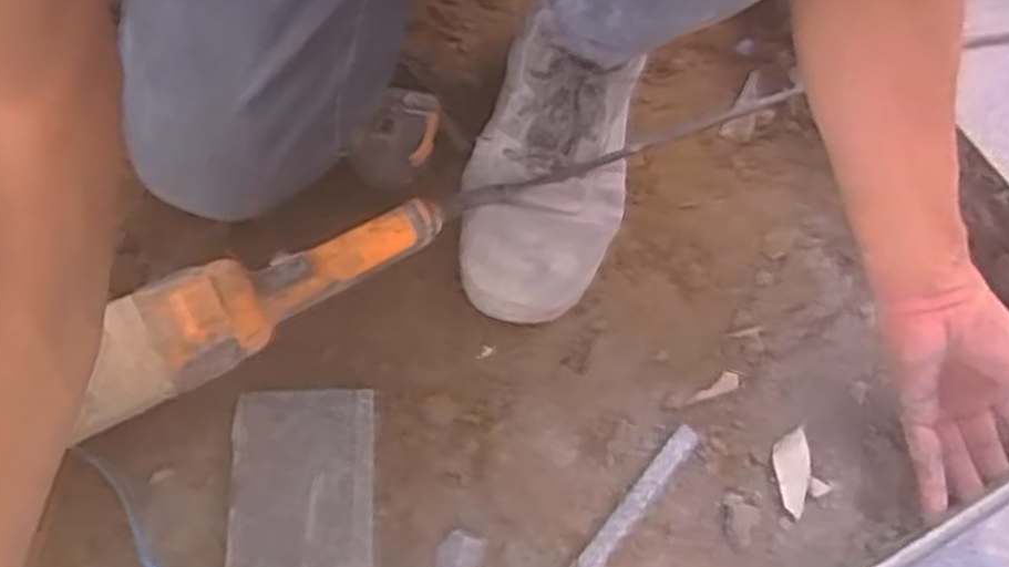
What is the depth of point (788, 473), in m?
0.578
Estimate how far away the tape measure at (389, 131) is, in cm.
65.5
